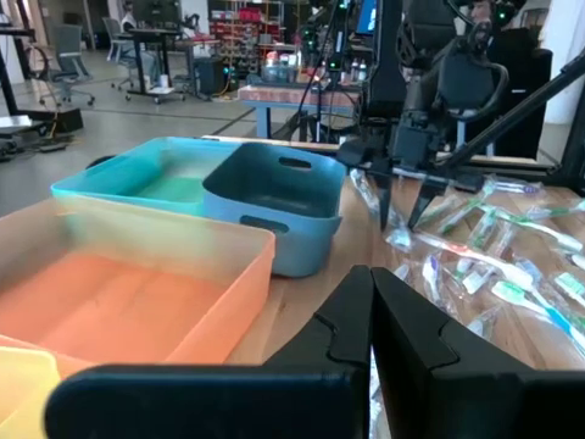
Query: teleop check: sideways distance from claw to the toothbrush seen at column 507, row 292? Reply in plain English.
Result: Looks like 166 mm to the right.
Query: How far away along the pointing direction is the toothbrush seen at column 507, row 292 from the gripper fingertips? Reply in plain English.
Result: Looks like 256 mm.
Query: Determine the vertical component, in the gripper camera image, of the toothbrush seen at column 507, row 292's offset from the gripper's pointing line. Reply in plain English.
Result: About 147 mm down.
